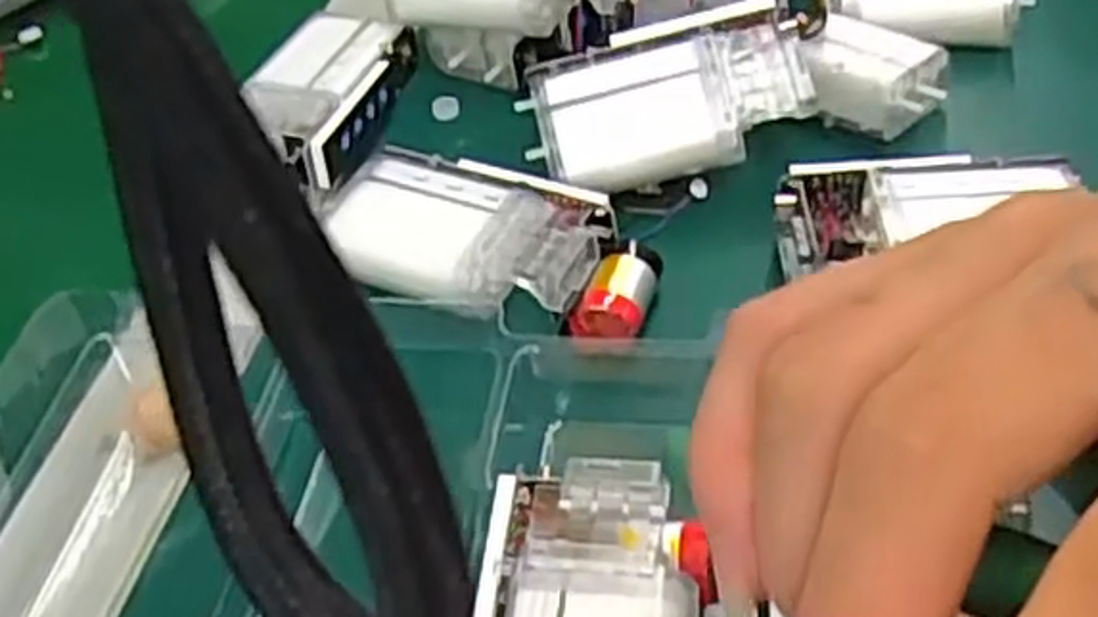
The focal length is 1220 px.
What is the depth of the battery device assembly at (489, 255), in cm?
34.3
